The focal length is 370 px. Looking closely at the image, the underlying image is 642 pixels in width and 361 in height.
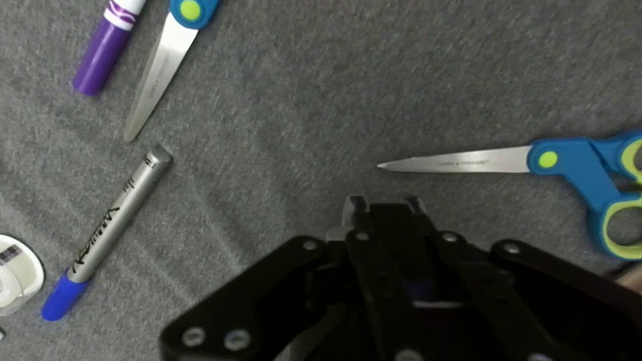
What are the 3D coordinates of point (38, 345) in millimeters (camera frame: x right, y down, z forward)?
(-237, 137, 309)

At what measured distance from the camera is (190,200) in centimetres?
24.8

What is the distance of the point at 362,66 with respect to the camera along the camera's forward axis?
0.21 m

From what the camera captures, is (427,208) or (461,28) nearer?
(461,28)

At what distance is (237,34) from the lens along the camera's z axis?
20.6 centimetres

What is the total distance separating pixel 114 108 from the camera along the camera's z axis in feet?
0.75

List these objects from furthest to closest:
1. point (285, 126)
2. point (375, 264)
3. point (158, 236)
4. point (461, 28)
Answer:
point (158, 236) > point (285, 126) > point (461, 28) > point (375, 264)

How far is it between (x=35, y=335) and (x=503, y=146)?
38.5 centimetres

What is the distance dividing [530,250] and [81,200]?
26.9 centimetres

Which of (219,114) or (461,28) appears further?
(219,114)

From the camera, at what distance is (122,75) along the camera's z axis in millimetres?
219

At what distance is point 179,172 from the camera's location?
241 millimetres

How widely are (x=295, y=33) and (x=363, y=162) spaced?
0.278 ft

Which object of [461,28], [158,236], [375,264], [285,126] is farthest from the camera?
[158,236]

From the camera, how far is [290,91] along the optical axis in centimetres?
21.6

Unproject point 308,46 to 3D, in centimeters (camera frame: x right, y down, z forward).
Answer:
(-0.7, -7.6, 20.6)

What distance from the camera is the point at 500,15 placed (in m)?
0.19

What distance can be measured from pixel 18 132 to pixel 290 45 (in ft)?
0.61

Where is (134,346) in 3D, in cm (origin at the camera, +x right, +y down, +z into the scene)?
(-15.3, 13.5, 30.2)

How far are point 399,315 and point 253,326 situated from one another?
0.03 m

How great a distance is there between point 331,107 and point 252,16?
66mm

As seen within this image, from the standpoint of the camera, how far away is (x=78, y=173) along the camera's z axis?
0.807ft

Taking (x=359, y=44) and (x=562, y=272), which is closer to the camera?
(x=562, y=272)
